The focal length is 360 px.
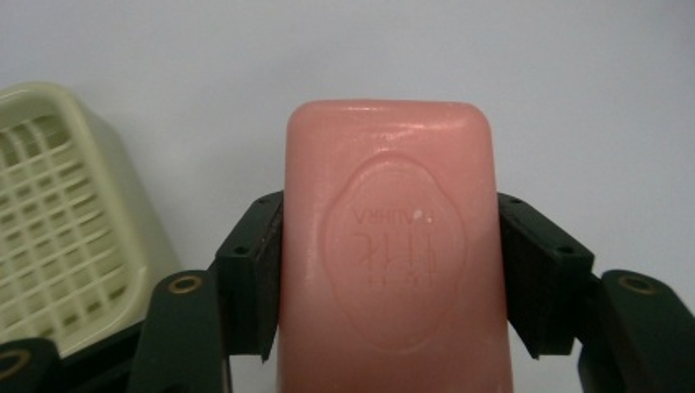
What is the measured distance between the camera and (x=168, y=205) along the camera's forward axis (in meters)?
0.172

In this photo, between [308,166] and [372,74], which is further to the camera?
[372,74]

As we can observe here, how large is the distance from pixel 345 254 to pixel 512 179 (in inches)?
5.77

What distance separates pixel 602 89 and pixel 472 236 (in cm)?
20.3

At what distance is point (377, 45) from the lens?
21.7 cm

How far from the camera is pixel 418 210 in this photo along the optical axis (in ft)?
0.248

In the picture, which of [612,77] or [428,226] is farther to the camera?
[612,77]

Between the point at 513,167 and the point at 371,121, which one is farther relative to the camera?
the point at 513,167

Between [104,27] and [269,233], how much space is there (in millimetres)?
215

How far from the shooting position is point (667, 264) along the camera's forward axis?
17.6cm

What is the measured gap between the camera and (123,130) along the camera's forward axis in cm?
18.5

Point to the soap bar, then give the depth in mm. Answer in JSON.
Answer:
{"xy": [390, 246], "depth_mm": 74}

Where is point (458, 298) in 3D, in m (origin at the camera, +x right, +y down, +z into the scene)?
(0.023, 0.021, 0.073)

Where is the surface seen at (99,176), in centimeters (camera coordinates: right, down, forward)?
(-9.9, -0.8, 14.1)

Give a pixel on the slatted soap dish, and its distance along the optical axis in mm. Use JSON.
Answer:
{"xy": [66, 221], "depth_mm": 148}

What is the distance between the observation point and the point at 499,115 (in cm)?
20.3

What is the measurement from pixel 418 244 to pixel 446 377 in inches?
1.04

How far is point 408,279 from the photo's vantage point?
0.238 feet

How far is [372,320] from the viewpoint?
0.232 feet
